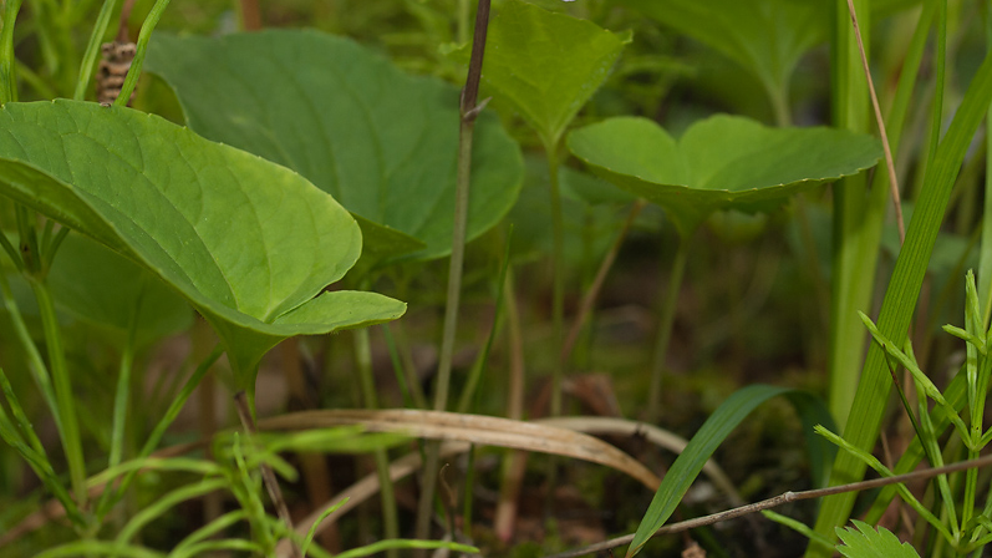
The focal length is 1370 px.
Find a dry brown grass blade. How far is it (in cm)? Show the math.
Location: (472, 432)
Edges: (266, 419), (659, 477)
Apparent size = sqrt((659 - 266)^2 + (477 - 419)^2) = 397 px
True size ≈ 4.1 cm
Distance = focal length * true size / apparent size = 1370 * 4.1 / 397 = 14.1 cm
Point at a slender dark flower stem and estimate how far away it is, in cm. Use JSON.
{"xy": [464, 174], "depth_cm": 13.6}
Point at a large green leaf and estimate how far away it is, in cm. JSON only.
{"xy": [172, 216], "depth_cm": 12.5}
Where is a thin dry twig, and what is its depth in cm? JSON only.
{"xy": [851, 0], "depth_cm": 14.1}
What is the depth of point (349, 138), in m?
0.164
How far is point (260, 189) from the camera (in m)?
0.130
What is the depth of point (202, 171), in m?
0.129
